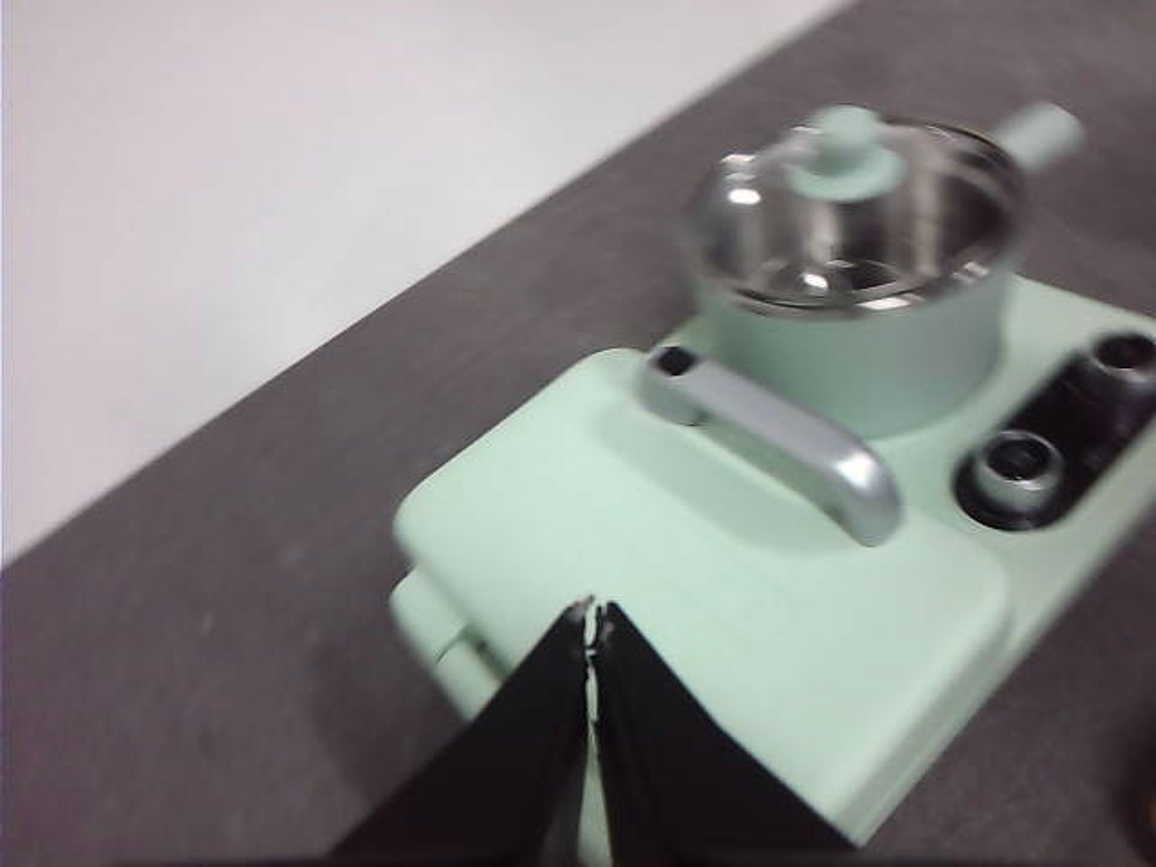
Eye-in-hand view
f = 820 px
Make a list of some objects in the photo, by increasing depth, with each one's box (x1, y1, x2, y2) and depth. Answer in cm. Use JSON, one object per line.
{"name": "mint green toy stove", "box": [390, 278, 1156, 844], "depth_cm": 30.2}
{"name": "mint green pot", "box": [683, 103, 1082, 437], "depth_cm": 45.3}

